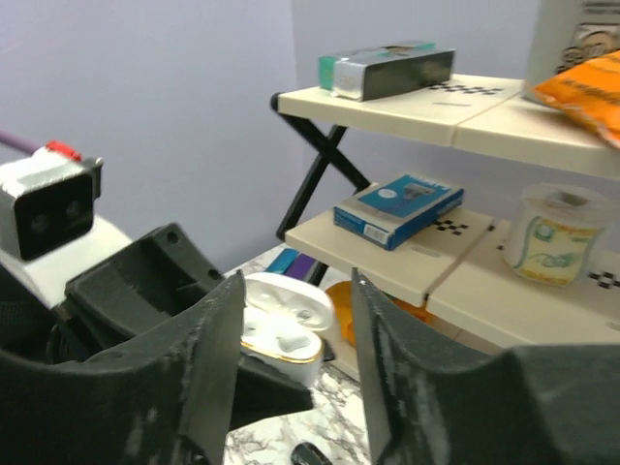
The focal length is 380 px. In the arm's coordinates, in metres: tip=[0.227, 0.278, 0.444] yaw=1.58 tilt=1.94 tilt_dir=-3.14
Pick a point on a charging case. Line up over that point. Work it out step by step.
Charging case: pixel (289, 312)
Where the gripper would land: (301, 367)
Offset right in the picture ≈ -0.007 m
Offset up in the picture ≈ 0.027 m
Picture right, in the arm's axes = (cos(yaw), sin(yaw)) = (cos(1.58), sin(1.58)) = (-0.009, 1.000)
Picture up, in the arm's axes = (-sin(yaw), cos(yaw)) = (-1.000, -0.009)
Move = offset right × picture right + offset up × picture up = -0.007 × (-0.009, 1.000) + 0.027 × (-1.000, -0.009) = (-0.027, -0.007) m
Goal = tip + move = (0.227, 0.278) + (-0.027, -0.007) = (0.200, 0.271) m
Distance to move = √((-0.027)² + (-0.007)²) = 0.028 m
Lined up to begin with (within 0.02 m)? 0.028 ≥ 0.02, so no
